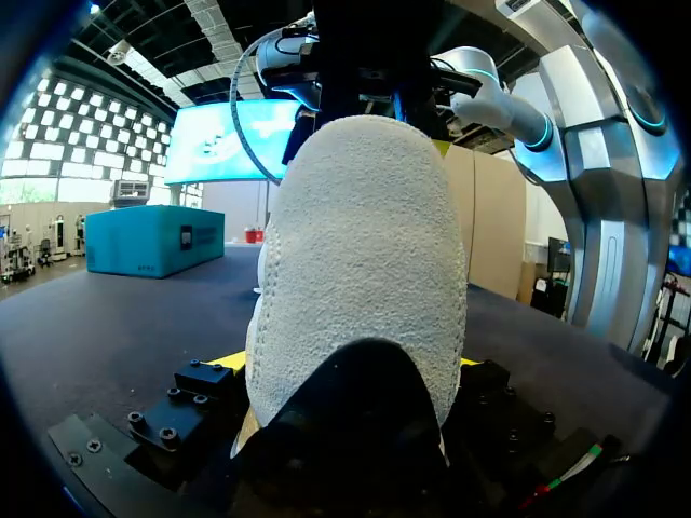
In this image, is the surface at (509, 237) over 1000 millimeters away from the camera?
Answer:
Yes
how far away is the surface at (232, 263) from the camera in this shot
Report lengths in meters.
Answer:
Approx. 0.538 meters
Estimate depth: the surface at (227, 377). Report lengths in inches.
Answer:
Approx. 2.8 inches
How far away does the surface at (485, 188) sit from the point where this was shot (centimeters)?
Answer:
Approx. 211.6 centimeters
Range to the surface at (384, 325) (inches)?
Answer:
Approx. 2.5 inches
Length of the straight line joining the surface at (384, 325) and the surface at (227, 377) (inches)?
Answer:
Approx. 2.4 inches
